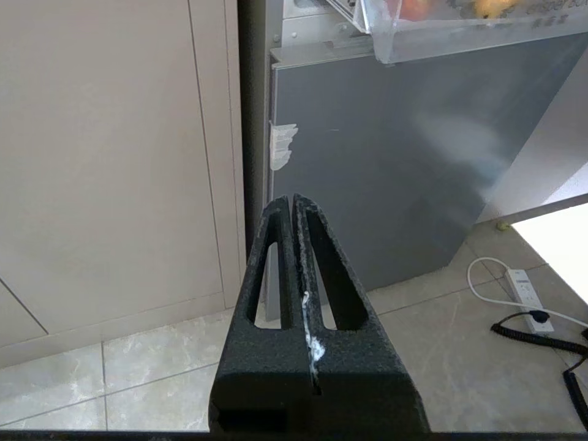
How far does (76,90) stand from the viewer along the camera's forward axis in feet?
1.77

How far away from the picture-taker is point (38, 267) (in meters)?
0.75

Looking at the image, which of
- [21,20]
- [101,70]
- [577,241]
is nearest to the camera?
[21,20]

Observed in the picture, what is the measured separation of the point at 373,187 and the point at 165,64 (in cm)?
47.6

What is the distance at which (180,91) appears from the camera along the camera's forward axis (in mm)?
608

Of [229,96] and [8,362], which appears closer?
[229,96]

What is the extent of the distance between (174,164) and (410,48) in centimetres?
43.3

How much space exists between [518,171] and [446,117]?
507 millimetres

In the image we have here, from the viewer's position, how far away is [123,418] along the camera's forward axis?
93.3 cm

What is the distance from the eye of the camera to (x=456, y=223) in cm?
110.4

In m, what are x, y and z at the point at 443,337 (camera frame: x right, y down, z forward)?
(0.420, 0.330, 1.152)

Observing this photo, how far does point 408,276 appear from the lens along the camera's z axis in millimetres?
1249

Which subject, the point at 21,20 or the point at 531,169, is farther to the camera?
the point at 531,169

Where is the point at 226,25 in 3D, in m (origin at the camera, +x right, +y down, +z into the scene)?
(-0.098, -0.283, 0.566)

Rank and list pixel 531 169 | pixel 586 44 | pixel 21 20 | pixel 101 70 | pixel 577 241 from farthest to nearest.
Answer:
pixel 577 241
pixel 531 169
pixel 586 44
pixel 101 70
pixel 21 20

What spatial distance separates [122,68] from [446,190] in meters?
0.74

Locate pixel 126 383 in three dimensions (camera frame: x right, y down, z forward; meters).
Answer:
(-0.440, 0.427, 0.989)

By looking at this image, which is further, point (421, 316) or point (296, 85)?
point (421, 316)

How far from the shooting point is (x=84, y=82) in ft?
1.76

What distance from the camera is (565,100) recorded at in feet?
3.20

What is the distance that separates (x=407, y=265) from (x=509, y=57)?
0.63 metres

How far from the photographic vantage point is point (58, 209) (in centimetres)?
66.9

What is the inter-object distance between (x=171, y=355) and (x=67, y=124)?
2.327 ft
